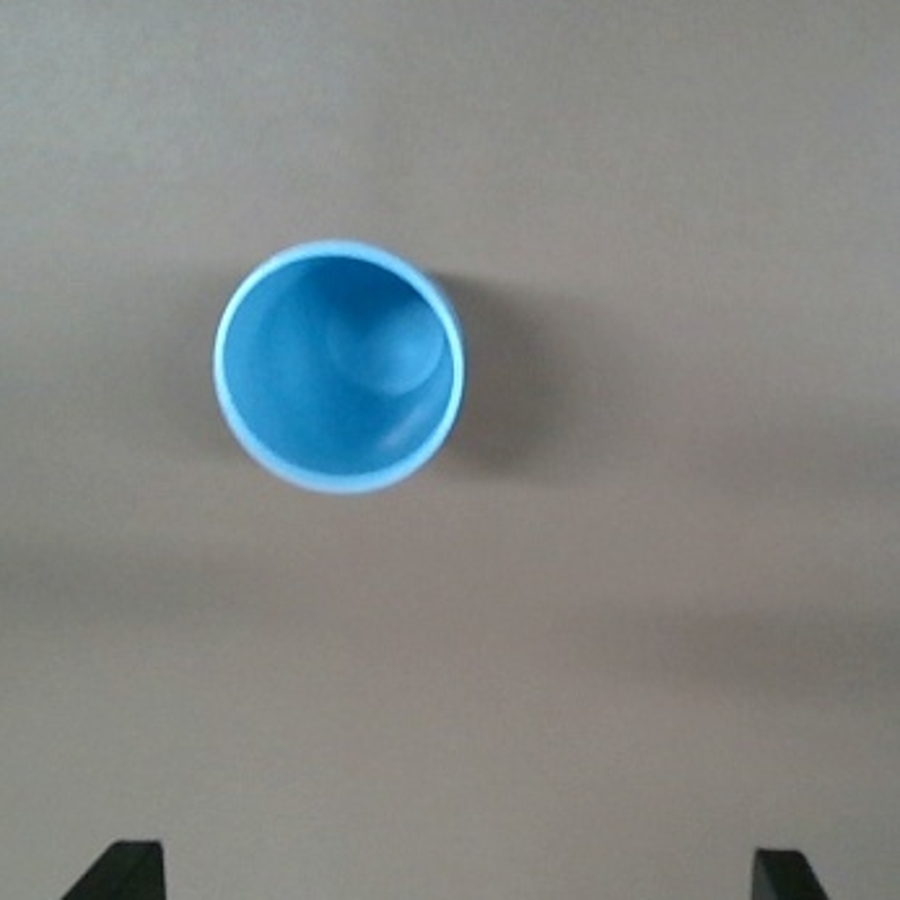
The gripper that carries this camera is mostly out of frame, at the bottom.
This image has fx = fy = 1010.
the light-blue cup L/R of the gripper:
Left.
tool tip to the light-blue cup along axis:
0.271 meters.
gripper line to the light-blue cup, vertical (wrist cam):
0.097 meters up.
